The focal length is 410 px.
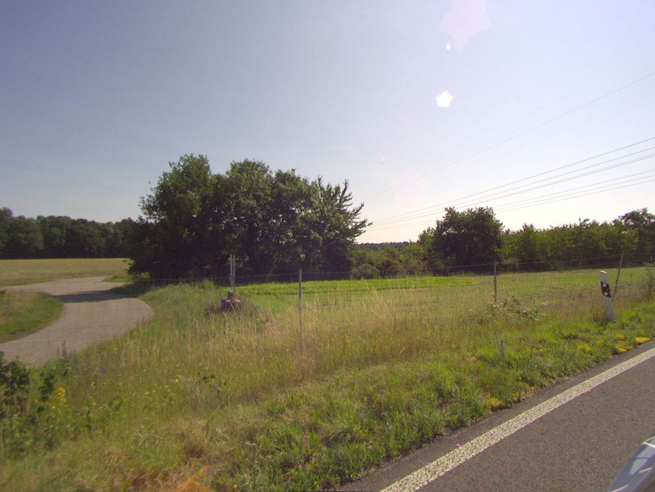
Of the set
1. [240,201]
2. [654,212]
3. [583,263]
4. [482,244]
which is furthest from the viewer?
[654,212]

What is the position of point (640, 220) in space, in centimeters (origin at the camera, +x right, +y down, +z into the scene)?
(4263, -331, 5524)

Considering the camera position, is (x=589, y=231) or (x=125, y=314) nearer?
(x=125, y=314)

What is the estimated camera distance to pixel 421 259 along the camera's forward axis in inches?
1686

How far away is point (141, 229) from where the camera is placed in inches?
1014

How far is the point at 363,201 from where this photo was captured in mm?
36946

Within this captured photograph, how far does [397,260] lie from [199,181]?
19902 mm

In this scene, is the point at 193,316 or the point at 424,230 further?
the point at 424,230

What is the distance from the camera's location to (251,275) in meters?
29.5

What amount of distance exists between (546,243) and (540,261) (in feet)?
16.8

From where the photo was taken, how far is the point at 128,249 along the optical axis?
26364mm

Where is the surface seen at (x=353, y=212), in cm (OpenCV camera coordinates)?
(234, -287, 3648)

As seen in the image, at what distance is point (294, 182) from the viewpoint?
105 ft

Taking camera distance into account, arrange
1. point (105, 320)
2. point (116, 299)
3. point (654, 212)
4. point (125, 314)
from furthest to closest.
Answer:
point (654, 212), point (116, 299), point (125, 314), point (105, 320)

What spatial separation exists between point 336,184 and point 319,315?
875 inches

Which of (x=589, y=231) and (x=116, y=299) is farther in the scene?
(x=589, y=231)

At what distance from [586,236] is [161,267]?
162ft

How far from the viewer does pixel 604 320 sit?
7.30 meters

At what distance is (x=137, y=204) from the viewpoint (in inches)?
1093

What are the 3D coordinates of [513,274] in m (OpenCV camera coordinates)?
(18.18, 2.67, 39.61)

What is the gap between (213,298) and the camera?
19215 mm

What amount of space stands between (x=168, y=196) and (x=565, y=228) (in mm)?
48773

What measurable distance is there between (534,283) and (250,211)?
21.3 metres
